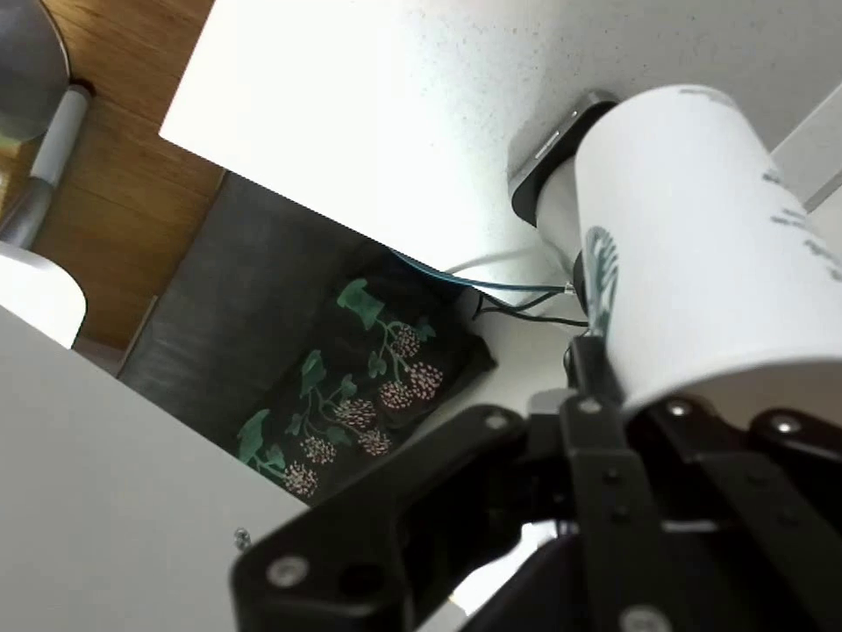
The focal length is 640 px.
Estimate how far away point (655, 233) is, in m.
0.152
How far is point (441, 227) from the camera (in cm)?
82.1
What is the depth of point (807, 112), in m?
0.788
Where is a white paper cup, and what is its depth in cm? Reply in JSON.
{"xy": [731, 319], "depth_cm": 13.0}
